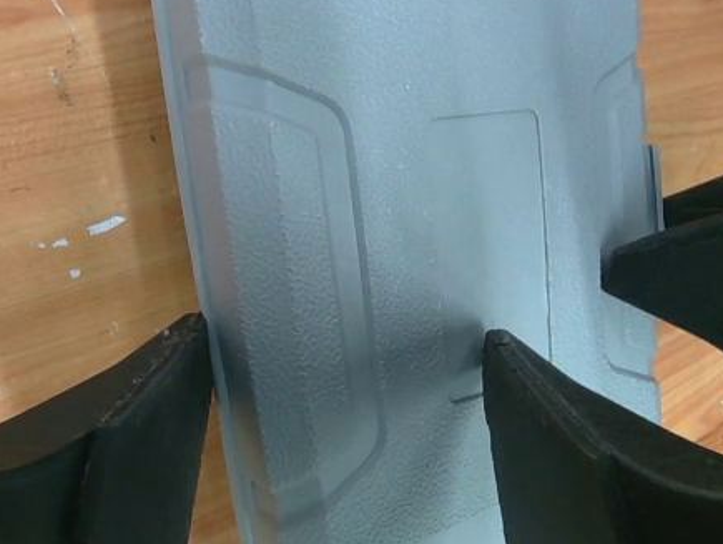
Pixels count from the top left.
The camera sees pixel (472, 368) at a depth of 5.8 in.
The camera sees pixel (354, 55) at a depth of 4.9 in.
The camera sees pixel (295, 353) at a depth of 5.0 in.
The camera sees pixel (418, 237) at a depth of 5.4 in.
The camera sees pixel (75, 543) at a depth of 2.9 in.
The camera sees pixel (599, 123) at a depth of 6.2 in.
